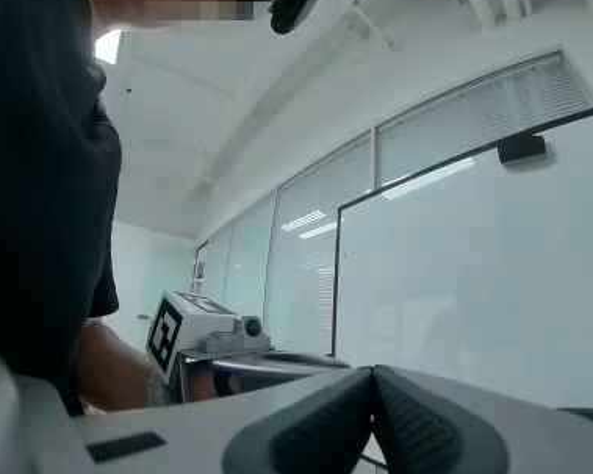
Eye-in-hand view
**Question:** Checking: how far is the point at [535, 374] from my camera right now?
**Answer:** 25cm

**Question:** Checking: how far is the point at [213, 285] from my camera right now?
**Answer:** 312cm

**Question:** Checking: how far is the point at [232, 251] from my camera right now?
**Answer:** 278cm

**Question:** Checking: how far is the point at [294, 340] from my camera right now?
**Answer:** 148cm

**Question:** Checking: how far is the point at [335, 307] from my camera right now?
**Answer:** 82cm

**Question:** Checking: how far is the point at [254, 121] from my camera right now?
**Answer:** 283cm

